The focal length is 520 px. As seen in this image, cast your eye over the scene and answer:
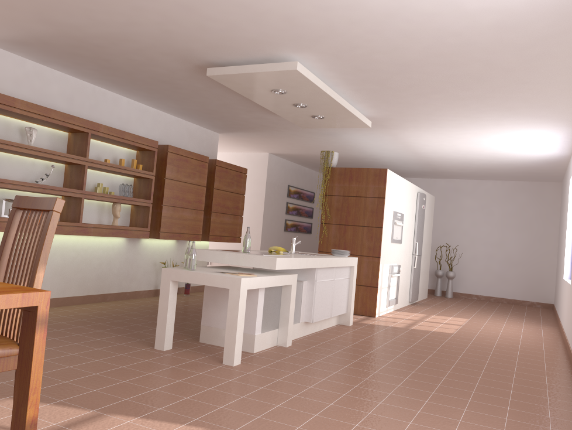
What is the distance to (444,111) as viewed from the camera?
225 inches

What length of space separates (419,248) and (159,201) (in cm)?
462

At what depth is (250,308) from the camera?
14.1ft

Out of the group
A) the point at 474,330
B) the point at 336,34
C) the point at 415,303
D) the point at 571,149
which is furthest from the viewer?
the point at 415,303

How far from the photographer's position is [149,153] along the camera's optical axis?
639 centimetres

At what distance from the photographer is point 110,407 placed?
108 inches

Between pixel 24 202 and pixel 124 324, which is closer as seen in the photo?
pixel 24 202

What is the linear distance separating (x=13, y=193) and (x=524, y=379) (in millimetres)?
4862

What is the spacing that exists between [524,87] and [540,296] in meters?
6.89

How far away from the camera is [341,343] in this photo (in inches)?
197

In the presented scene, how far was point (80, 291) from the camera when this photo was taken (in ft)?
19.4

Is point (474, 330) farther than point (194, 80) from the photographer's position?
Yes

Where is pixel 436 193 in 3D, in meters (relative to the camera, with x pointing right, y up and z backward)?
(3.28, 0.47, -11.31)

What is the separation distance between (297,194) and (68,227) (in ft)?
20.7

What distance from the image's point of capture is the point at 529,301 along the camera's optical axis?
10.4 m

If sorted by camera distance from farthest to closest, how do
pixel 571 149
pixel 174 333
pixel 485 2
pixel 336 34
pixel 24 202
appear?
pixel 571 149
pixel 174 333
pixel 336 34
pixel 485 2
pixel 24 202

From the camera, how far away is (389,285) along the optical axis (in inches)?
291

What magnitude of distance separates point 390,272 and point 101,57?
15.4 feet

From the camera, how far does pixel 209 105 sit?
20.9ft

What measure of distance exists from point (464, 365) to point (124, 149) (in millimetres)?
4458

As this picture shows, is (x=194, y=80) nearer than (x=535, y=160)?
Yes

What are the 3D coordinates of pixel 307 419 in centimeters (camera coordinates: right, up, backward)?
(12, -111, -283)

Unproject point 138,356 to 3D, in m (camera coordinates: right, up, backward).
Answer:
(-1.10, -1.05, -3.85)
